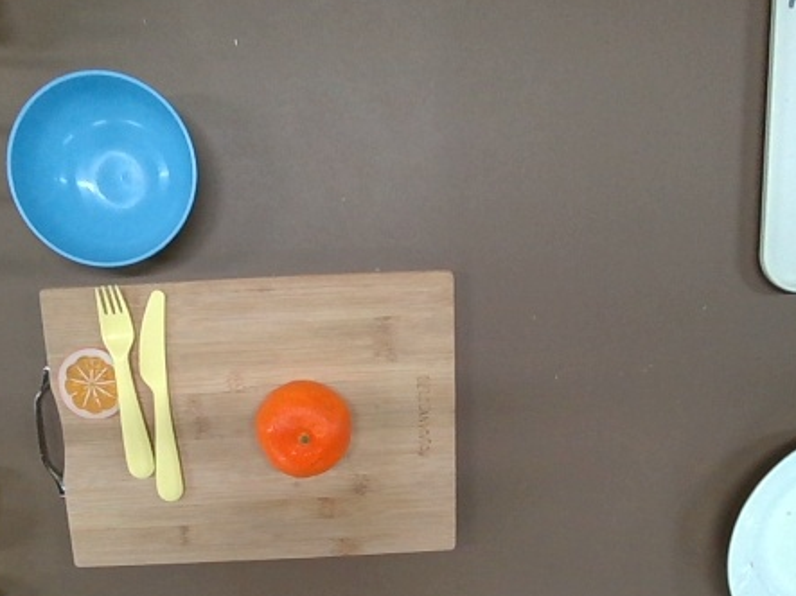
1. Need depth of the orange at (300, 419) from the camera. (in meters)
0.521 m.
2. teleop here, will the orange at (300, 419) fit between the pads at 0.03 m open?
No.
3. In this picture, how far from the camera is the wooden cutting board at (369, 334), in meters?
0.564 m.
